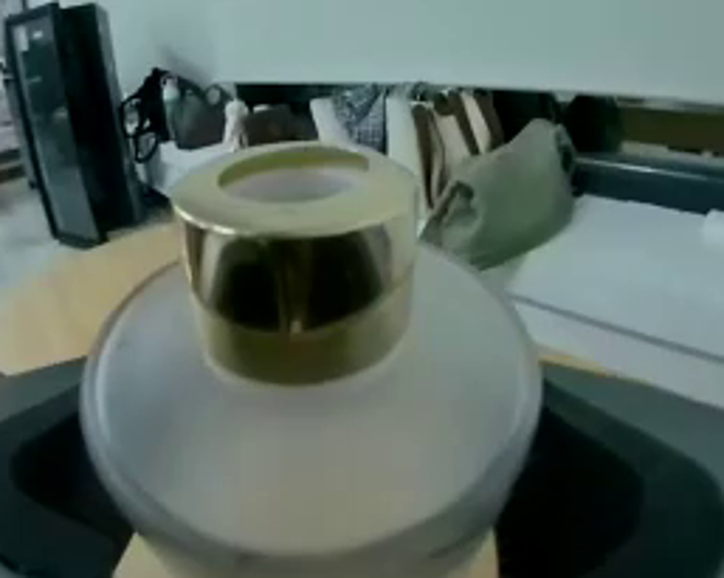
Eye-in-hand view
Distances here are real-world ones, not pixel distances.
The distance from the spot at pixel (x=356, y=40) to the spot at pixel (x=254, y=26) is 470 mm.
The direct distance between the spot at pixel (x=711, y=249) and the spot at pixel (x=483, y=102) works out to 533 mm.
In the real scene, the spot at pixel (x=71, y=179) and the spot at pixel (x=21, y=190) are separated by 1600 mm, point to point.
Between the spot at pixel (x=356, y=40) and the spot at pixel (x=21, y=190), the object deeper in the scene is the spot at pixel (x=21, y=190).
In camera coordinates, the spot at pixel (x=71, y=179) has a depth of 1597 mm.
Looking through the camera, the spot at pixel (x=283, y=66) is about 1193 mm away.
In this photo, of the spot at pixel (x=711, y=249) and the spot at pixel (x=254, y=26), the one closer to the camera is the spot at pixel (x=711, y=249).
